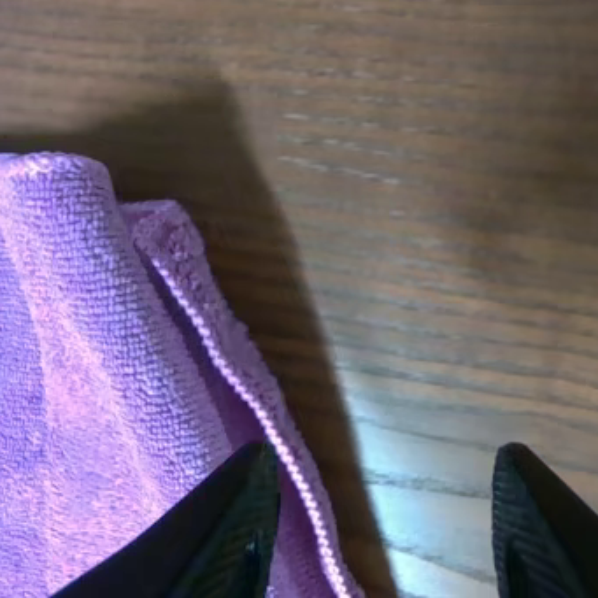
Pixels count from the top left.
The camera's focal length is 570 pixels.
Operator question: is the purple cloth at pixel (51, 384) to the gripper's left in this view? yes
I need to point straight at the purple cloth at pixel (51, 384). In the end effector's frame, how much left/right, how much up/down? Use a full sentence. The in-plane displacement from the gripper axis to the purple cloth at pixel (51, 384) amounts to 0.105 m left and 0.033 m down.
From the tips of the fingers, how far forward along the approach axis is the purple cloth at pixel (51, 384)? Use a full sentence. In the gripper's forward direction, the gap from the tips to the purple cloth at pixel (51, 384) measures 0.076 m.
